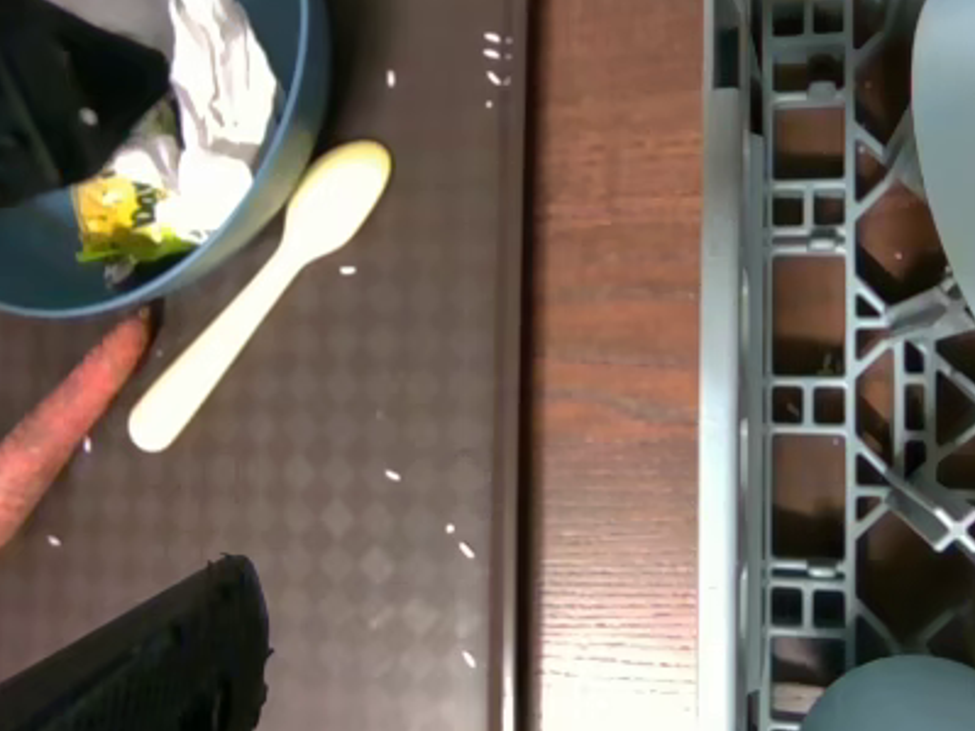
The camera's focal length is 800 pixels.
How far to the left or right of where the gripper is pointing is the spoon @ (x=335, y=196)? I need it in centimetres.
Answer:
Best guess: 10.8 centimetres left.
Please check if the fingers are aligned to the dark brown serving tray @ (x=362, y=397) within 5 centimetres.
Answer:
No.
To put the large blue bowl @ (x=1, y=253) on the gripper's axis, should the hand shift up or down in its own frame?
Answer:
Shift down.
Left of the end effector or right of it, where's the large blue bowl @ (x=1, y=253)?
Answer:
Pretty sure it's left.
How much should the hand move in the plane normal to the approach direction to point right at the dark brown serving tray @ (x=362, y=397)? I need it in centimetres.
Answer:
Shift 9.7 centimetres left and 8.4 centimetres down.
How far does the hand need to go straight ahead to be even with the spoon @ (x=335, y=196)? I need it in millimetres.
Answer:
Close to 235 millimetres.
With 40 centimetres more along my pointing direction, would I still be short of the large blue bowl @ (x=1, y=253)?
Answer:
No.
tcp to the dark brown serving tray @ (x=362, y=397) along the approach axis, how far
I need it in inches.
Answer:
That'd be 8.0 inches.
